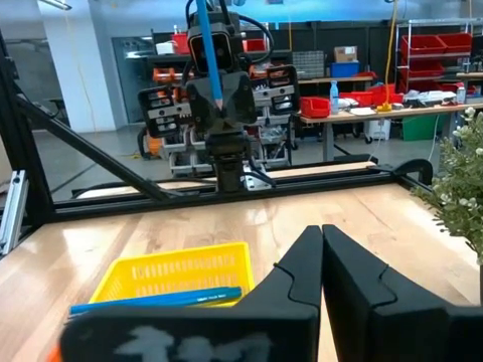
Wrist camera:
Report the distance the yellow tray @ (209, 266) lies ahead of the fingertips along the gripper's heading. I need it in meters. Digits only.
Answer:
0.228
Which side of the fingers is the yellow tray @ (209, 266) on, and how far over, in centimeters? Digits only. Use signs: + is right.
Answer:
-10.4
